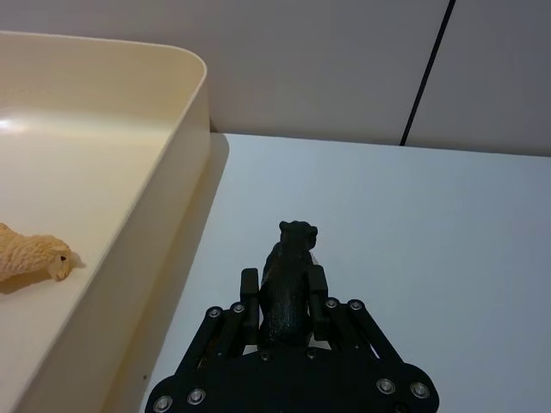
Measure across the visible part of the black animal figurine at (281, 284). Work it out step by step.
Actual size ≈ 2.2 cm
Edge pixels: (260, 283), (307, 286)
Size in pixels = √((307 - 260)² + (286 - 283)²) = 47 px
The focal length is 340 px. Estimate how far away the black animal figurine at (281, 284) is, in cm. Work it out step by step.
Depth = focal length · actual size / size in pixels = 340 · 2.2 / 47 = 15.9 cm
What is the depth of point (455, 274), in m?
0.22
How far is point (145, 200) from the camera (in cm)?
16.2
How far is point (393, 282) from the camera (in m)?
0.22
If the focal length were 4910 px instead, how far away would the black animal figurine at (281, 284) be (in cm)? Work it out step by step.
Depth = focal length · actual size / size in pixels = 4910 · 2.2 / 47 = 229.8 cm
